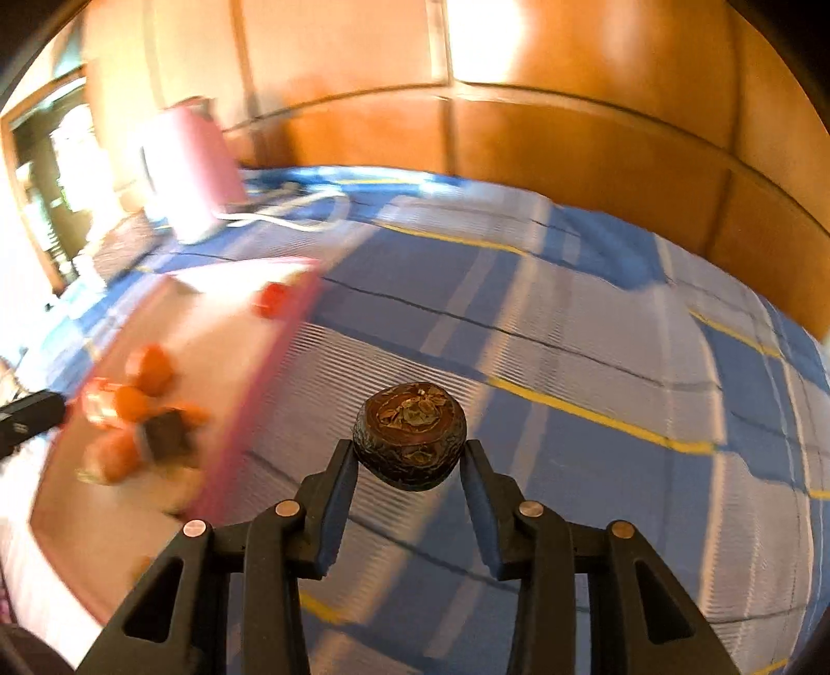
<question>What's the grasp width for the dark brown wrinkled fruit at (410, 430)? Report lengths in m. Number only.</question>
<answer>0.041</answer>
